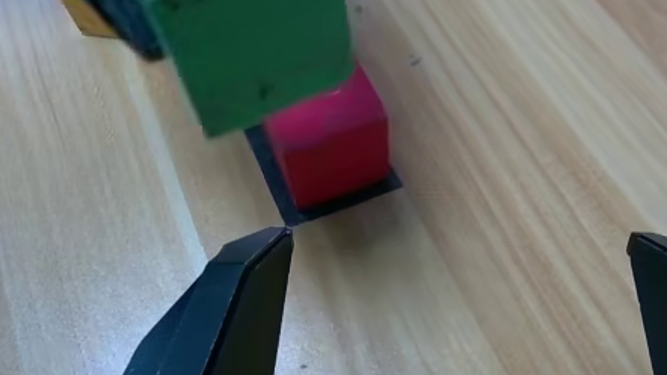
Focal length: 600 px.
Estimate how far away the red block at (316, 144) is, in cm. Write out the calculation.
True size ~ 4.0 cm
Endpoints: (278, 161), (385, 116)
Size in the image = sqrt((385 - 278)**2 + (161 - 116)**2) = 116 px
Depth = focal length * true size / size in the image = 600 * 4.0 / 116 = 20.7 cm
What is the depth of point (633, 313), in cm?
21.8
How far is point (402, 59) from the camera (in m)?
0.276
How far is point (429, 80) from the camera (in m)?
0.270
